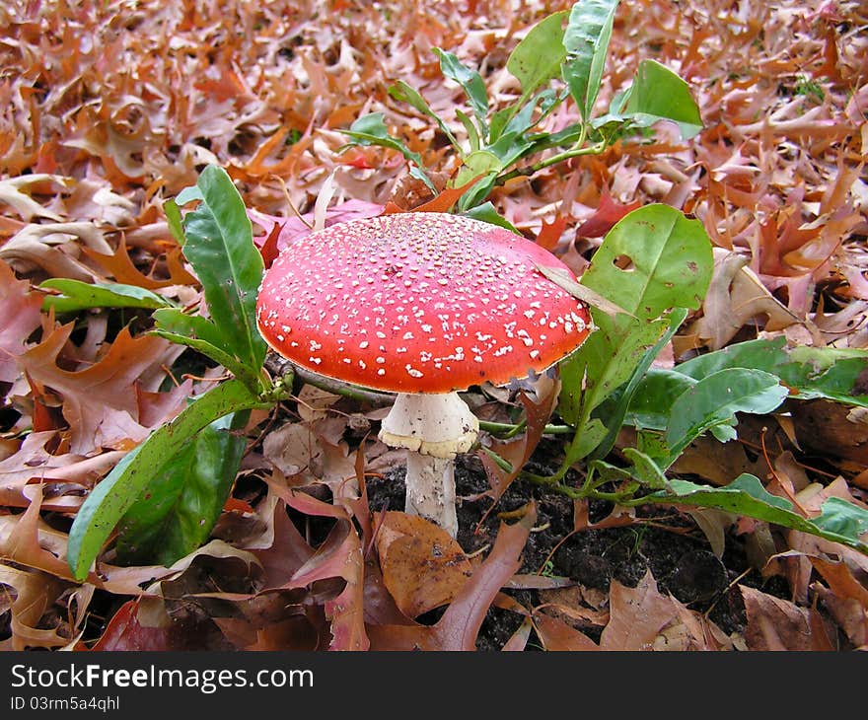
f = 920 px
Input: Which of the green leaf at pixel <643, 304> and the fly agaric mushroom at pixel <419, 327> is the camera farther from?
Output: The green leaf
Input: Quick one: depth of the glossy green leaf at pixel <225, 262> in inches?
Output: Around 15.1 in
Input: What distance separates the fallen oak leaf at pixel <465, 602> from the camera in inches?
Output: Around 13.5 in
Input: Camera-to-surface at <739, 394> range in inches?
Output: Around 13.5 in
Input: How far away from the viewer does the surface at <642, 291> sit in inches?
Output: Around 14.0 in
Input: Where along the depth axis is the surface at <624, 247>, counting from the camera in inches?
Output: Around 13.9 in
